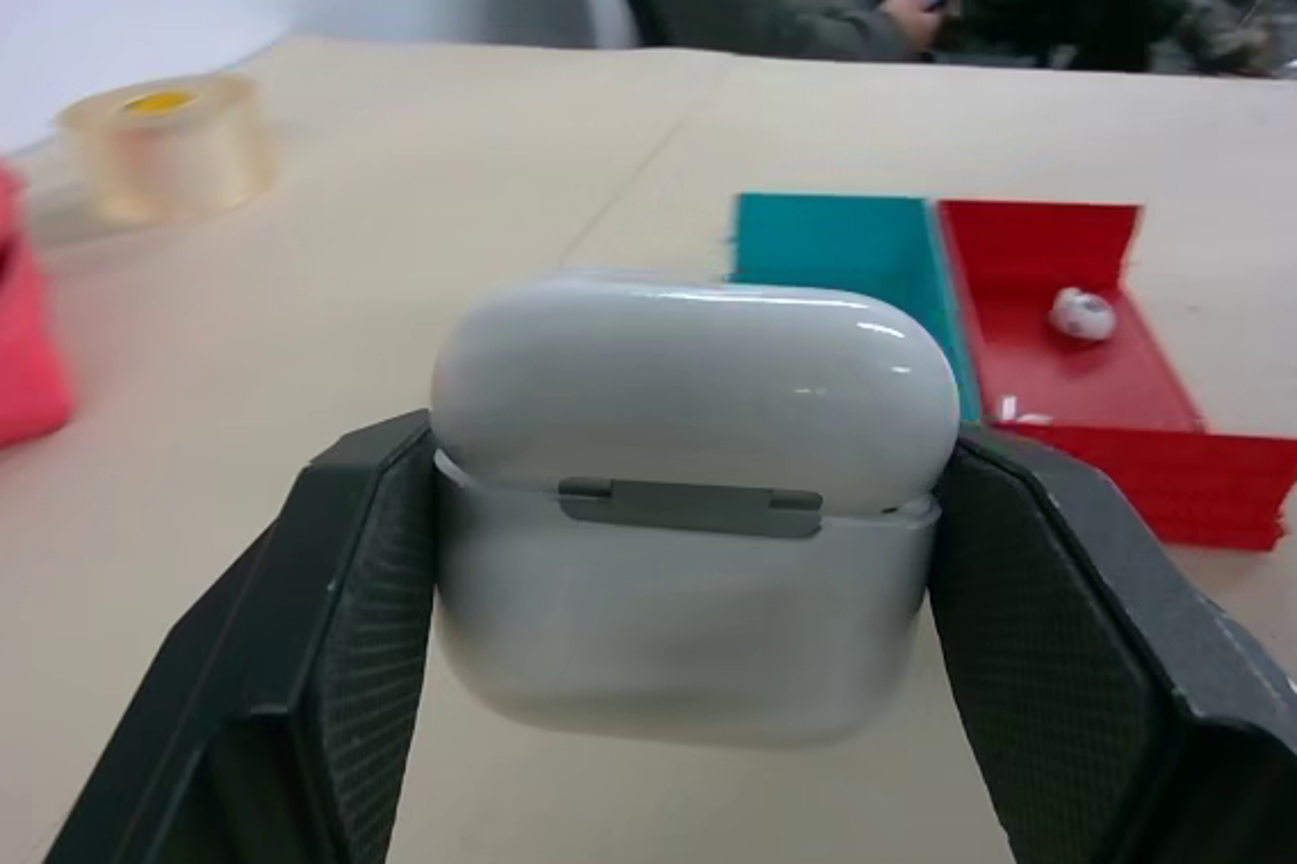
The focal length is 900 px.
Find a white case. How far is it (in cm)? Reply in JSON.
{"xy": [687, 498], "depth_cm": 8.3}
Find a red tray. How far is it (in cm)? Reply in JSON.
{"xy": [1072, 347], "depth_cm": 33.6}
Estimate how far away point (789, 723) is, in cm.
8.9
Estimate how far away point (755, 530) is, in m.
0.084
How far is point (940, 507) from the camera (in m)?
0.087
